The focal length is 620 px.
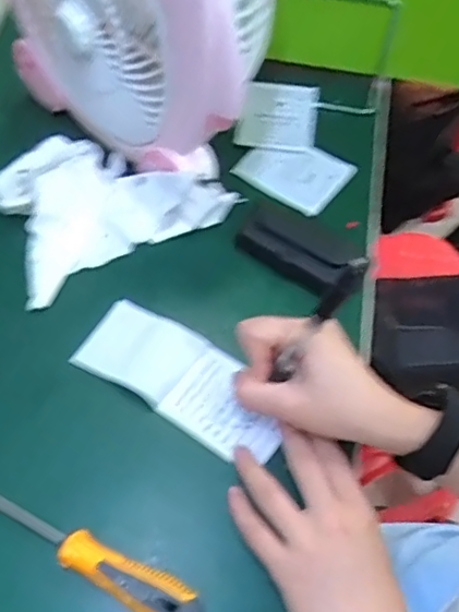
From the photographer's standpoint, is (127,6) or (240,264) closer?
(127,6)

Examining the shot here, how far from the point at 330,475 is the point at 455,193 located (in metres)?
0.901

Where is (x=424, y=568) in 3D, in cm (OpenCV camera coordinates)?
(16.0, 21.5, 50.0)

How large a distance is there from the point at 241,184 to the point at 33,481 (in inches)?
11.98

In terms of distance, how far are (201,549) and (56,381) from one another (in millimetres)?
164

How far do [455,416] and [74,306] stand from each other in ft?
0.951

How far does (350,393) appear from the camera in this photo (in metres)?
0.398

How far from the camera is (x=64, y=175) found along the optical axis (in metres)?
0.520

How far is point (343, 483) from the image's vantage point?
0.397m

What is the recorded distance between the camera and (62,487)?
0.414 meters

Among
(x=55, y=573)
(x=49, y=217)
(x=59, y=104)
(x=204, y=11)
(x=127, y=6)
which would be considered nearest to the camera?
(x=55, y=573)

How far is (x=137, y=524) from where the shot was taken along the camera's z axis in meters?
0.402

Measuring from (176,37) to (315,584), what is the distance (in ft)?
1.168

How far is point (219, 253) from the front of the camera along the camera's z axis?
52.1 cm

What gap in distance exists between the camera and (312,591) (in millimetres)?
352

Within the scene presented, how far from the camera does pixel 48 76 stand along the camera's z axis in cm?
57.1

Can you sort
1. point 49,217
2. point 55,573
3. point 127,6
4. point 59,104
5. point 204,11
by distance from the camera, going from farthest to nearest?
point 59,104, point 49,217, point 127,6, point 204,11, point 55,573

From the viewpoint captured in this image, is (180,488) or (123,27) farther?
(123,27)

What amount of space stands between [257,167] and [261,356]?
0.220 metres

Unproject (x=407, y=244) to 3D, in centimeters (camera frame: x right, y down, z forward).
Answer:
(23.1, -7.7, 84.8)

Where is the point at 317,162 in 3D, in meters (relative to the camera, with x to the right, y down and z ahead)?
(0.076, -0.124, 0.571)

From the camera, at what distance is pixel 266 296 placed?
51.7 cm

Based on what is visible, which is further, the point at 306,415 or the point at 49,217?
the point at 49,217
